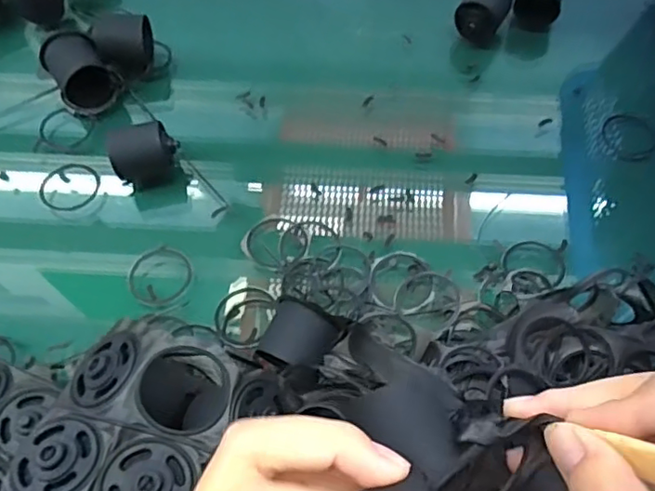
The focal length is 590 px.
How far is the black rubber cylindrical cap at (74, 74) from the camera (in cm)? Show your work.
Edges: (52, 34), (106, 111)
Physical size ≈ 5.9 cm
Apparent size = √((106 - 52)² + (111 - 34)²) = 94 px
Depth = focal length × physical size / apparent size = 590 × 5.9 / 94 = 37.0 cm
